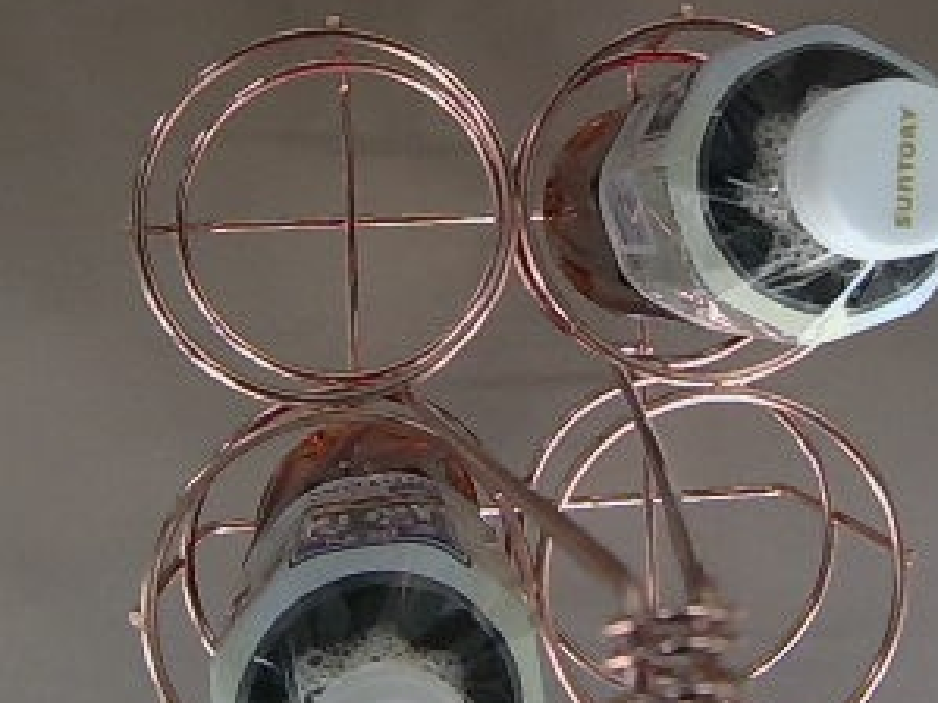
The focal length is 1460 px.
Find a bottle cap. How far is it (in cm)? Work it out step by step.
Pixel: (886, 164)
Opposite edges: (884, 80), (884, 258)
Apparent size = 258 - 80 = 178 px
True size: about 3.1 cm
Distance = focal length * true size / apparent size = 1460 * 3.1 / 178 = 25.4 cm
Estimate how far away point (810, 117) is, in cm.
26.3
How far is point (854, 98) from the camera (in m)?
0.257
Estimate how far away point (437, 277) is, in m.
0.488
